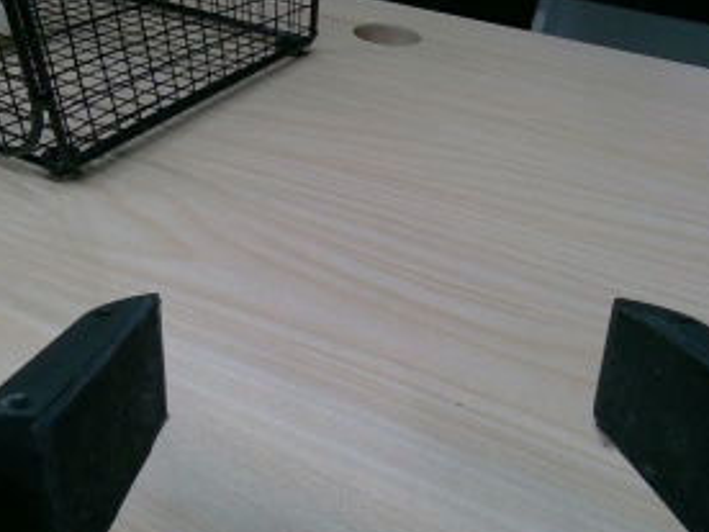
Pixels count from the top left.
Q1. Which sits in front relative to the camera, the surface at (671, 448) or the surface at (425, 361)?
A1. the surface at (671, 448)

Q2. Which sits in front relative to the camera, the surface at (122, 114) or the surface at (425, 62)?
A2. the surface at (122, 114)

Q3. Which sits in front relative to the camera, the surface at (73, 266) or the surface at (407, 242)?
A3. the surface at (73, 266)

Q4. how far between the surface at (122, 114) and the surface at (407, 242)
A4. 0.156 meters

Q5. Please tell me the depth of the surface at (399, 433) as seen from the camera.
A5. 0.147 meters

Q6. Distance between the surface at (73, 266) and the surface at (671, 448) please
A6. 0.175 meters

